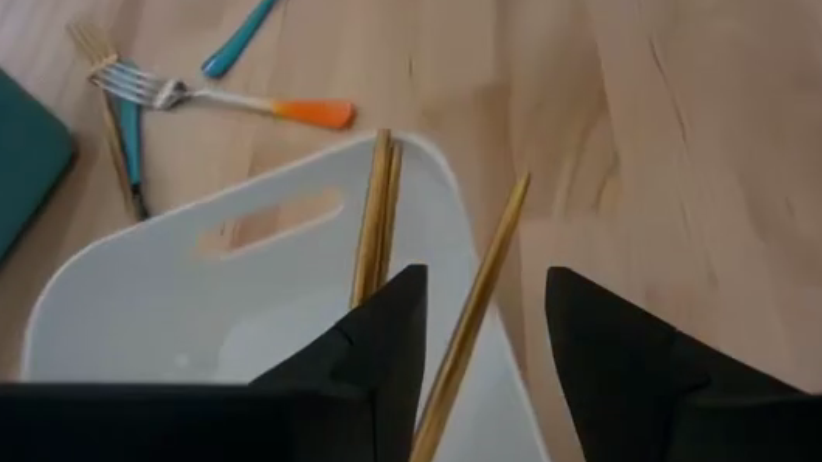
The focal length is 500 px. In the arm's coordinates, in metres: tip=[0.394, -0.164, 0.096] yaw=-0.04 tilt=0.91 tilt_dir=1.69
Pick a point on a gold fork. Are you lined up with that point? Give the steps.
Gold fork: pixel (93, 42)
Where the gripper would land if lowered vertically: (529, 388)
Error right in the image: about -0.285 m
Error up in the image: about 0.242 m
Image right, in the arm's axes = (cos(yaw), sin(yaw)) = (cos(-0.04), sin(-0.04)) = (0.999, -0.040)
Image up, in the arm's axes = (-sin(yaw), cos(yaw)) = (0.040, 0.999)
Move = error right * image right + error up * image up = -0.285 * (0.999, -0.040) + 0.242 * (0.040, 0.999) = (-0.275, 0.253) m
New position = tip + move = (0.394, -0.164) + (-0.275, 0.253) = (0.119, 0.089) m
Length of the move = sqrt((-0.275)^2 + 0.253^2) = 0.374 m
Lined up (within 0.02 m)? 0.374 >= 0.02, so no
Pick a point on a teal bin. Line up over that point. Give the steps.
Teal bin: pixel (10, 140)
Where the gripper would land if lowered vertically: (529, 388)
Error right in the image: about -0.258 m
Error up in the image: about 0.126 m
Image right, in the arm's axes = (cos(yaw), sin(yaw)) = (cos(-0.04), sin(-0.04)) = (0.999, -0.040)
Image up, in the arm's axes = (-sin(yaw), cos(yaw)) = (0.040, 0.999)
Move = error right * image right + error up * image up = -0.258 * (0.999, -0.040) + 0.126 * (0.040, 0.999) = (-0.253, 0.136) m
New position = tip + move = (0.394, -0.164) + (-0.253, 0.136) = (0.141, -0.028) m
Length of the move = sqrt((-0.253)^2 + 0.136^2) = 0.287 m
Lined up before the move (within 0.02 m)? 0.287 >= 0.02, so no
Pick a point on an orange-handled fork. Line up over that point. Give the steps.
Orange-handled fork: pixel (155, 92)
Where the gripper would land if lowered vertically: (529, 388)
Error right in the image: about -0.218 m
Error up in the image: about 0.184 m
Image right, in the arm's axes = (cos(yaw), sin(yaw)) = (cos(-0.04), sin(-0.04)) = (0.999, -0.040)
Image up, in the arm's axes = (-sin(yaw), cos(yaw)) = (0.040, 0.999)
Move = error right * image right + error up * image up = -0.218 * (0.999, -0.040) + 0.184 * (0.040, 0.999) = (-0.210, 0.193) m
New position = tip + move = (0.394, -0.164) + (-0.210, 0.193) = (0.184, 0.029) m
Length of the move = sqrt((-0.210)^2 + 0.193^2) = 0.285 m
Lined up before the move (within 0.02 m)? 0.285 >= 0.02, so no
